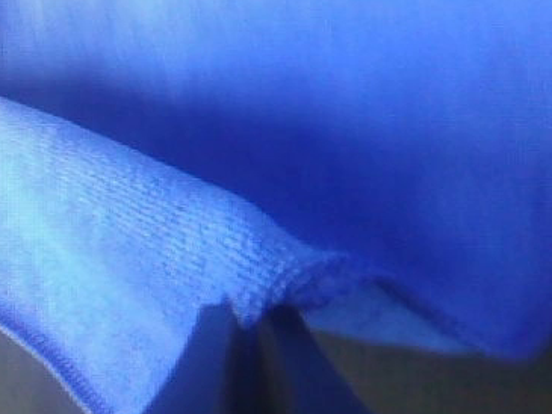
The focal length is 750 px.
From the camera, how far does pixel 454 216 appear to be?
20.0 centimetres

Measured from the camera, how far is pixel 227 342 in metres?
0.101

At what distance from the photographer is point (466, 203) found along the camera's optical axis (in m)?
0.197

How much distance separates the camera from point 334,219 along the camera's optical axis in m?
0.218

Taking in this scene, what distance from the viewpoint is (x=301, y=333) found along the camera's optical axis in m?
0.105

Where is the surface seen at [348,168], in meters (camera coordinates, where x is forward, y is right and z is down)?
(0.212, 0.020, -0.011)

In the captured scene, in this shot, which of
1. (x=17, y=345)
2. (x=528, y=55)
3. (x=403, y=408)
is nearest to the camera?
(x=528, y=55)

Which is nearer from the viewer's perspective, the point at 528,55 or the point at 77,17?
the point at 528,55

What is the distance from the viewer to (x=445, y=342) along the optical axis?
8.23 inches

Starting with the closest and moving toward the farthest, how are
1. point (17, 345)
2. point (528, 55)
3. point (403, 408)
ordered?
point (528, 55)
point (403, 408)
point (17, 345)

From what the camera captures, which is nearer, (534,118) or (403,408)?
(534,118)

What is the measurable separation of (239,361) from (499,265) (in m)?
0.113

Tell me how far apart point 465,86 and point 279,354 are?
115 mm

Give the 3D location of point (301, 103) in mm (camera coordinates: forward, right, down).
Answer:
(215, 7, -30)

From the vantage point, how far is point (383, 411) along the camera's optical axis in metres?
0.223

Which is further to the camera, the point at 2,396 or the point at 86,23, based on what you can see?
the point at 2,396

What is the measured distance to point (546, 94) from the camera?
182 millimetres

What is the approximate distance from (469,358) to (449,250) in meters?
0.030

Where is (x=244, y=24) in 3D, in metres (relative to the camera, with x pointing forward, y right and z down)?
(0.219, -0.009, -0.053)

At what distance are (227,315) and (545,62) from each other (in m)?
0.111

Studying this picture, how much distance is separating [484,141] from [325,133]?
44 mm

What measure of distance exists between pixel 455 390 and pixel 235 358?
0.126 metres

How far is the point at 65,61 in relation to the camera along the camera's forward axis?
0.842 feet
